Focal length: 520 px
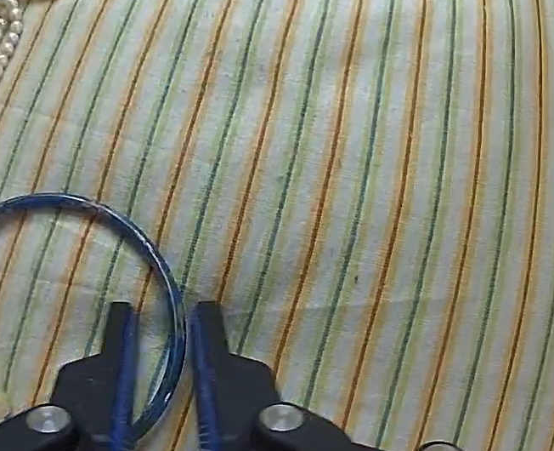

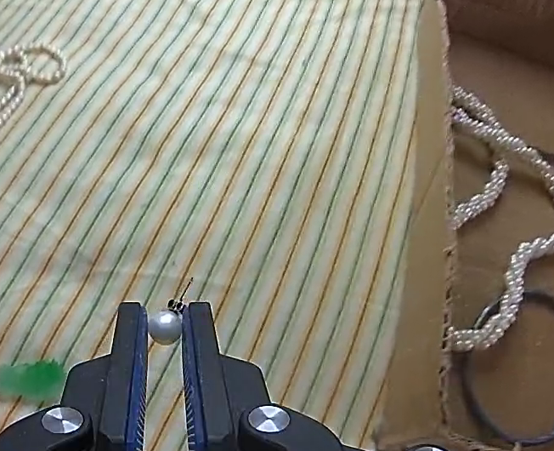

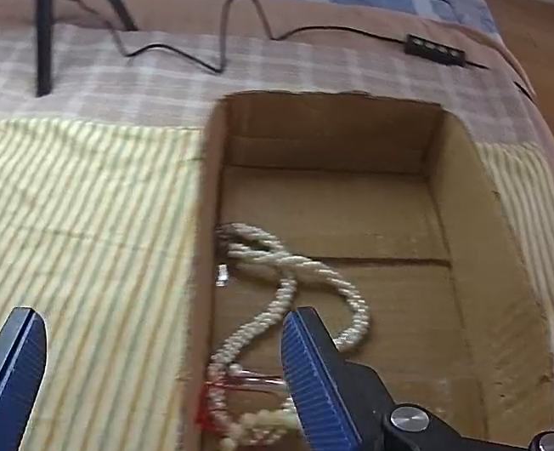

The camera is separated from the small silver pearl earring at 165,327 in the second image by 12.3 centimetres.
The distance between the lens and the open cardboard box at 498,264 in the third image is 28.3 centimetres.
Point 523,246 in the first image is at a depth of 12.1 centimetres.
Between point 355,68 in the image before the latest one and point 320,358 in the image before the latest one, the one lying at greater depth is point 355,68 in the image before the latest one.
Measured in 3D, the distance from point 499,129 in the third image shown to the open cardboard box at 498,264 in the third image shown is 20.9 centimetres.
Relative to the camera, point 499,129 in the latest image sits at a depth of 44.6 centimetres.
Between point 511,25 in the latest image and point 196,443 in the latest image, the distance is 154.0 centimetres.
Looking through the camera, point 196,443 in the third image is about 21.1 centimetres away.
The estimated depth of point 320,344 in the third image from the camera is 10.8 centimetres.
